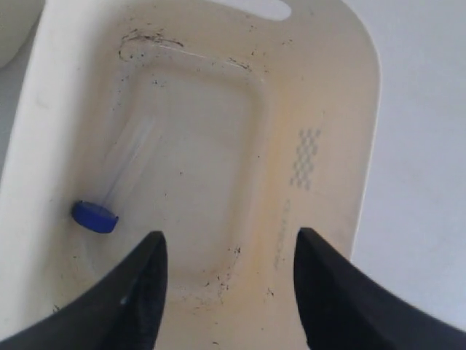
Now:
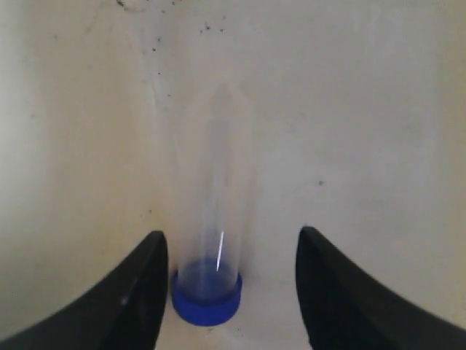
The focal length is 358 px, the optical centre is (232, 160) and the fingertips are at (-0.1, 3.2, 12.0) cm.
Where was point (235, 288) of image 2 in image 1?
[115, 219]
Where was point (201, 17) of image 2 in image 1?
[154, 77]
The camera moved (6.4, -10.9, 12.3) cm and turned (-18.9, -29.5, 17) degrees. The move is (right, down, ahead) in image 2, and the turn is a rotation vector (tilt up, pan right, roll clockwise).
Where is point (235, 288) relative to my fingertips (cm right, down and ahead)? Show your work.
In image 1: (115, 219)
Lens distortion: small
Without the rotation = (115, 219) rotated by (18.9, 29.5, -17) degrees = (307, 102)
Shift in y = 102 − 288 = -186 px
Pixels from centre = 102 − 160 = -58 px
Depth = (focal length × move down − pixels from centre × move ahead) ÷ shift = (358 × (-10.9) − (-58) × 12.3) ÷ (-186) = (-3902.2 − (-713.4)) ÷ (-186) = -3188.8 ÷ (-186) = 17.1 cm
Right of the camera = (x − centre x) × depth ÷ focal length = (235 − 232) × 17.1 ÷ 358 = 0.1 cm
Down from the camera = (y − centre y) × depth ÷ focal length = (288 − 160) × 17.1 ÷ 358 = 6.1 cm
Offset = (right, down, depth) − fingertips = (0.1, 6.1, 17.1) − (-0.1, 3.2, 12.0) = (0.2, 2.9, 5.1) cm
Is that point where the fingertips would close? no
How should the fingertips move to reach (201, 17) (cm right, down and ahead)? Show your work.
In image 1: (154, 77)
Lens distortion: small
Without the rotation = (154, 77) rotated by (18.9, 29.5, -17) degrees = (299, -62)
Shift in x = 299 − 201 = 98 px
Pixels from centre = 299 − 232 = 67 px
Depth = (focal length × move right − pixels from centre × move ahead) ÷ shift = (358 × 6.4 − 67 × 12.3) ÷ 98 = (2291.2 − 824.1) ÷ 98 = 1467.1 ÷ 98 = 15.0 cm
Right of the camera = (x − centre x) × depth ÷ focal length = (201 − 232) × 15.0 ÷ 358 = -1.3 cm
Down from the camera = (y − centre y) × depth ÷ focal length = (17 − 160) × 15.0 ÷ 358 = -6.0 cm
Offset = (right, down, depth) − fingertips = (-1.3, -6.0, 15.0) − (-0.1, 3.2, 12.0) = (-1.2, -9.2, 3.0) cm
Is that point where the fingertips would close? no
